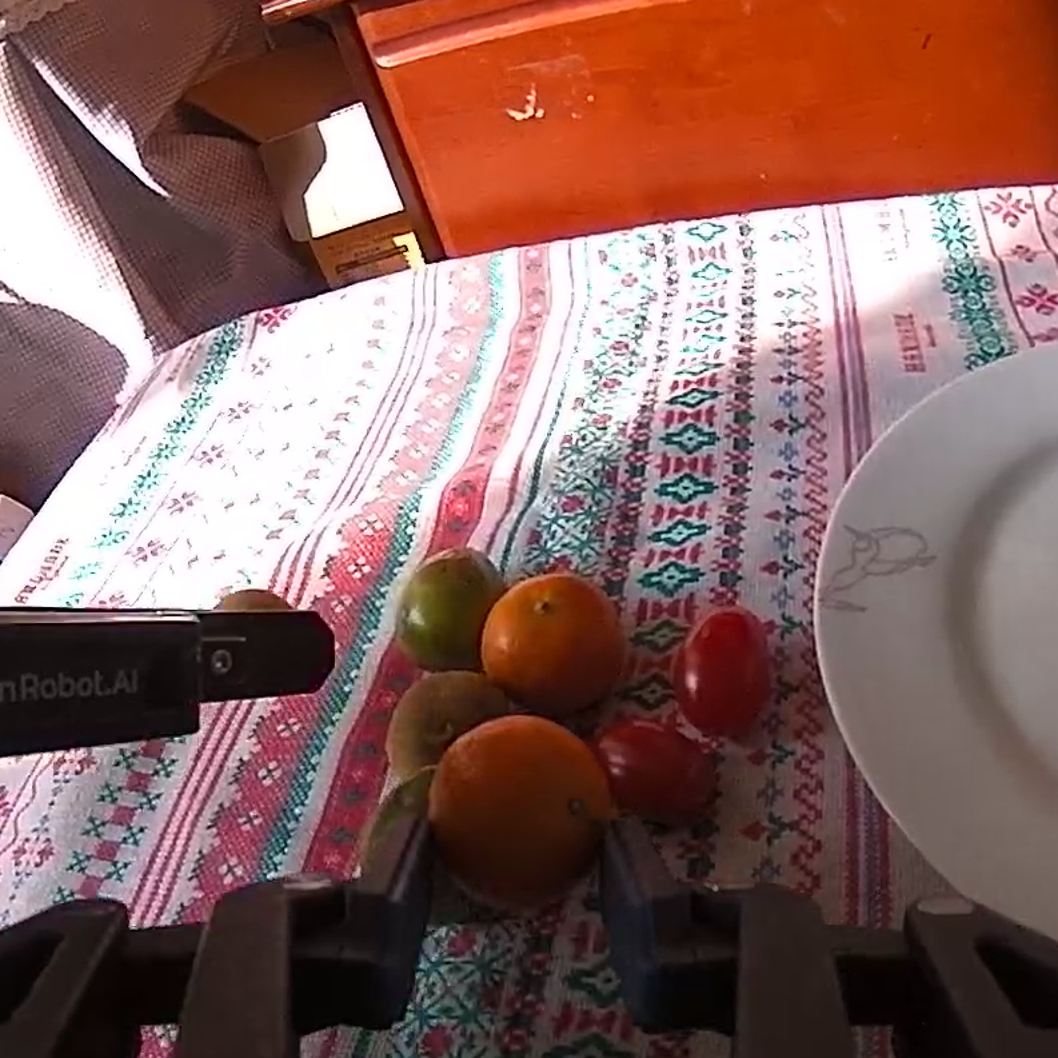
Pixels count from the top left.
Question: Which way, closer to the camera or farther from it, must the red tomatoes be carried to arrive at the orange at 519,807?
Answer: closer

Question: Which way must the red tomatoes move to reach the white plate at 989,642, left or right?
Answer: right

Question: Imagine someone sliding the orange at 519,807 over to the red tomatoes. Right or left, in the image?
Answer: right

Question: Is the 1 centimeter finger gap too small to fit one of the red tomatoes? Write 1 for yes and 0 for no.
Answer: 1

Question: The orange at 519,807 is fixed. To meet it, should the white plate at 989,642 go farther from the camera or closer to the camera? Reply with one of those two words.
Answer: closer

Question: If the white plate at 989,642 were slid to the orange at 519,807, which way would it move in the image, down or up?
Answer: down

